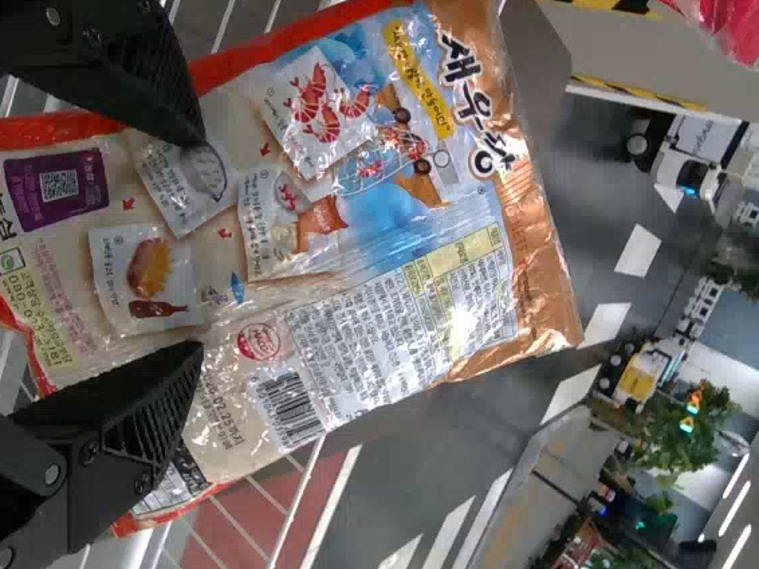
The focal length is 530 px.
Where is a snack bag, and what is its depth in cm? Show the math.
Location: (356, 248)
Edge pixels: (29, 338), (527, 151)
Size in the image = √((527 - 29)² + (338 - 151)²) = 532 px
Actual size ≈ 19.1 cm
Distance from the camera = focal length · actual size / size in the image = 530 · 19.1 / 532 = 19.0 cm
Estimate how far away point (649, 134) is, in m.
3.887
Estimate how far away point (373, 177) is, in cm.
18.8
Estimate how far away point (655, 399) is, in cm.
722.4
